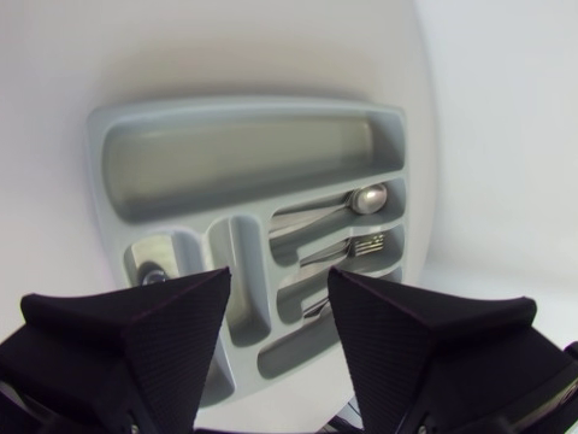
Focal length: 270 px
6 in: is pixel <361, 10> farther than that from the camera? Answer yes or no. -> Yes.
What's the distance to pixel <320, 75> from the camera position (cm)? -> 29.9 cm.
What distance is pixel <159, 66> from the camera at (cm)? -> 18.3 cm.
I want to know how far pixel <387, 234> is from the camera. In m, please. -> 0.383 m.
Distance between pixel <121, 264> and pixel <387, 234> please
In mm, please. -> 340 mm.
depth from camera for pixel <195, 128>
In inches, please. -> 8.3 in.
